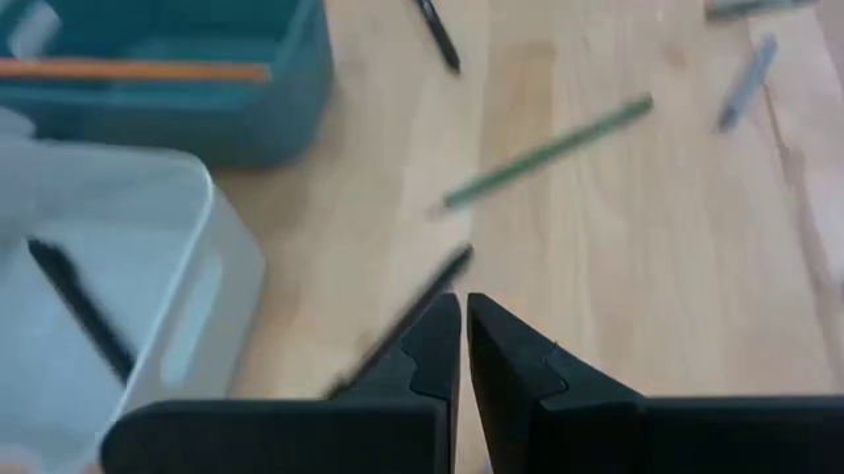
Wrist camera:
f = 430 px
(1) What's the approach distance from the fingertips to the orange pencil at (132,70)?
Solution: Roughly 20.1 centimetres ahead of the tips.
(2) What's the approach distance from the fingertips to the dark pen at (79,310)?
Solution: Roughly 12.5 centimetres ahead of the tips.
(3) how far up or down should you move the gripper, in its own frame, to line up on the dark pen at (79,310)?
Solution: Move 6.9 centimetres down.
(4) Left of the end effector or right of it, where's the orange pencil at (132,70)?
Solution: Left, no doubt.
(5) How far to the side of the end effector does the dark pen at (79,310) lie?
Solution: Best guess: 21.7 centimetres to the left.
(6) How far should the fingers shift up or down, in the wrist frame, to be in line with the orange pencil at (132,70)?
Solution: A correction of 6.6 centimetres up.
